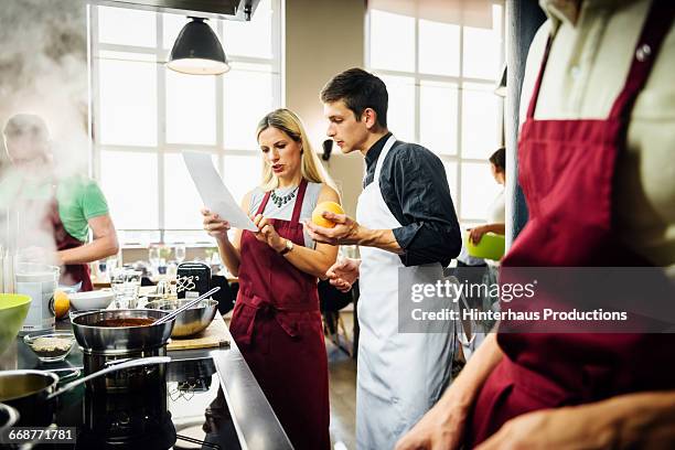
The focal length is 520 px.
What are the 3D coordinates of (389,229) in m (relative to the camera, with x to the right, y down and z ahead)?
(0.18, 0.02, 1.80)

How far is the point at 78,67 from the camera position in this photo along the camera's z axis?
8.58 feet

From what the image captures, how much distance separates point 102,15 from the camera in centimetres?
715

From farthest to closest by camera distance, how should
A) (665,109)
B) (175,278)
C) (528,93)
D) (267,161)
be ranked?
(267,161)
(175,278)
(528,93)
(665,109)

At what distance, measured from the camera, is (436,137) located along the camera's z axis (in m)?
8.27

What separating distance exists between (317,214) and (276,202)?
63cm

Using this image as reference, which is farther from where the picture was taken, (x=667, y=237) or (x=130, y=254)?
(x=130, y=254)

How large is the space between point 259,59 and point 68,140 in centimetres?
510

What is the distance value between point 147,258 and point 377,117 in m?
5.33

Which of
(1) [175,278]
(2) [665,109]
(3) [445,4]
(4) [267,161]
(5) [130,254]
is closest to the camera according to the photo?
(2) [665,109]

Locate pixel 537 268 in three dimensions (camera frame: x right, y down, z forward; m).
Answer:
(0.29, 0.06, 0.76)

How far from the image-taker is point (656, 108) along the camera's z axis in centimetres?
63

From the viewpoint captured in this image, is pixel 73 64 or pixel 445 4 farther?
pixel 445 4

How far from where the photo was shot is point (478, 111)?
27.9 ft

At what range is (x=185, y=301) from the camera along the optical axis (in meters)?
1.73

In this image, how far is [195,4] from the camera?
158 centimetres

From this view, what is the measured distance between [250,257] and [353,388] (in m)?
2.09

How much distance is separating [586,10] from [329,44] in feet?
22.3

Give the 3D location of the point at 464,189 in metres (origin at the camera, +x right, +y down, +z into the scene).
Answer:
(2.09, -0.59, 8.48)

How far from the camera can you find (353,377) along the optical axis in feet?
13.9

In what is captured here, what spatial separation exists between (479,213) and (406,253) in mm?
7099

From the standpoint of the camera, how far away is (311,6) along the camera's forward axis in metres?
7.06

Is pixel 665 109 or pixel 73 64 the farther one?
pixel 73 64
